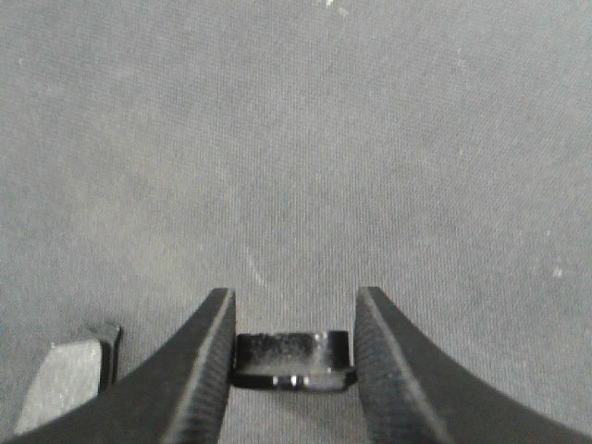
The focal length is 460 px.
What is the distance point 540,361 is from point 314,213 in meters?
0.129

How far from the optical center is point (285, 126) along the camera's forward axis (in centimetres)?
25.4

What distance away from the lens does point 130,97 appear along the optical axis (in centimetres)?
26.2

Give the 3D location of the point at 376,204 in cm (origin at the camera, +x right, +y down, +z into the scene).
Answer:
(4.3, -0.2, 24.1)

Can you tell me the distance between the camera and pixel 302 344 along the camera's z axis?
0.355 ft

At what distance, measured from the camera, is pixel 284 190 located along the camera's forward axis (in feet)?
0.803

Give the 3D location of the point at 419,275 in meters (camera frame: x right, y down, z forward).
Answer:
(0.063, 0.034, 0.231)

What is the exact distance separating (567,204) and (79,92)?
10.68 inches

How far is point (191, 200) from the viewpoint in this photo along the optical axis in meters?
0.245

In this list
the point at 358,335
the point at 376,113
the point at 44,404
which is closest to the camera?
the point at 358,335

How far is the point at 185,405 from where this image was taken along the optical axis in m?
0.069

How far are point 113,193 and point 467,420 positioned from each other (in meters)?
0.223

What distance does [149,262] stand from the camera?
0.238 meters

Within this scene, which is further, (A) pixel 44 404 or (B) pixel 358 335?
(A) pixel 44 404

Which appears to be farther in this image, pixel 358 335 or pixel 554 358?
pixel 554 358

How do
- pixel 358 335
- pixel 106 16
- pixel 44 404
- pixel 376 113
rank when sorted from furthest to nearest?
pixel 106 16, pixel 376 113, pixel 44 404, pixel 358 335

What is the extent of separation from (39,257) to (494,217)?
23.5cm

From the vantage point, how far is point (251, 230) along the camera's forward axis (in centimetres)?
24.0

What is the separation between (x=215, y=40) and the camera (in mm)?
269

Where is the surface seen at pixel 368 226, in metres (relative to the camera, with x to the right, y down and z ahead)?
(0.039, 0.009, 0.238)

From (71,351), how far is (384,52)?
0.226m

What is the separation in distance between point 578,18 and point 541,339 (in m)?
0.183
